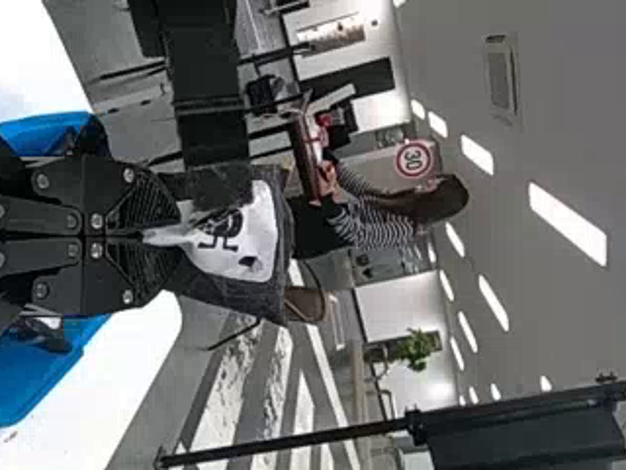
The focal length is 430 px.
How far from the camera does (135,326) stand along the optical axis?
67.9cm

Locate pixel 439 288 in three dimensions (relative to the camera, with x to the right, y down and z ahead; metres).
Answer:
(2.250, 0.962, 7.580)

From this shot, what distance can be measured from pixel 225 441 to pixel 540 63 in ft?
12.233

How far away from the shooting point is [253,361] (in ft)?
10.991

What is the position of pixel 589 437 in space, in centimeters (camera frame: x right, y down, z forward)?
(104.7, 76.7, 159.4)

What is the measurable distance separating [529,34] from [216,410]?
12.568 feet

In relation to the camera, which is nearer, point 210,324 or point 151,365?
point 151,365

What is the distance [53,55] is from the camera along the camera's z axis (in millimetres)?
616

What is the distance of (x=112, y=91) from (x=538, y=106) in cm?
337.7

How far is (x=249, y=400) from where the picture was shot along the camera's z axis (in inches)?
120.47

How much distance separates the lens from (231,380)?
2857 millimetres

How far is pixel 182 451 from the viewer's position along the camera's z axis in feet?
6.869

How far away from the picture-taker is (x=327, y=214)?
76.94 inches

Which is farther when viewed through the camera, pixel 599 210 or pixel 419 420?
pixel 599 210

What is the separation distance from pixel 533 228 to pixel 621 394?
2.910 metres

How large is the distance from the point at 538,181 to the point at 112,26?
3.648m

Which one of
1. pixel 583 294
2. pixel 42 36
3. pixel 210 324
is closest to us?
pixel 42 36

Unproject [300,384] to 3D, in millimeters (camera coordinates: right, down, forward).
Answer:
(-135, 1588, 4501)

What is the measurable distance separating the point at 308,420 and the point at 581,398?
3275mm

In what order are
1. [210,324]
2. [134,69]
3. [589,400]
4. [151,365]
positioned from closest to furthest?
[151,365], [589,400], [134,69], [210,324]

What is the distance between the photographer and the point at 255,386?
10.634ft

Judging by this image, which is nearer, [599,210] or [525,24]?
[599,210]

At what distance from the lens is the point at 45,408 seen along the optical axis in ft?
1.558
